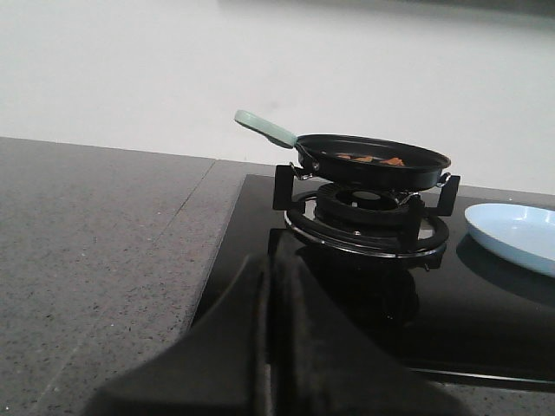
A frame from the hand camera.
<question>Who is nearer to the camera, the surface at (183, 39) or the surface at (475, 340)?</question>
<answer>The surface at (475, 340)</answer>
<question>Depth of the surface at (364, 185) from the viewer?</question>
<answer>39.5 cm</answer>
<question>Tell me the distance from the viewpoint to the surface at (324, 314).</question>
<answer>8.6 cm</answer>
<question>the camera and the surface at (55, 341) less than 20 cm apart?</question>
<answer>No</answer>
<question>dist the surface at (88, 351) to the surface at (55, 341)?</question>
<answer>2.4 cm</answer>
